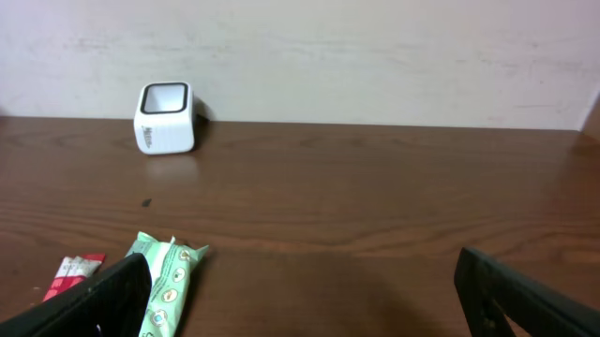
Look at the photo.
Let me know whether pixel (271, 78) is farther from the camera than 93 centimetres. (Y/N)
N.
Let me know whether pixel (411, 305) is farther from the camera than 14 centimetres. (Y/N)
Y.
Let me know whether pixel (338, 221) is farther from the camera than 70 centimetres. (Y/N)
N.
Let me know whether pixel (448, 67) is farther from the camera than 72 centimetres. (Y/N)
N.
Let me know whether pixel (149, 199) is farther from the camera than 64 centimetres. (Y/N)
N.
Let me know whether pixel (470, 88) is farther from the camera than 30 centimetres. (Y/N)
Y.
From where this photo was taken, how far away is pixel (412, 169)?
45.7 centimetres.
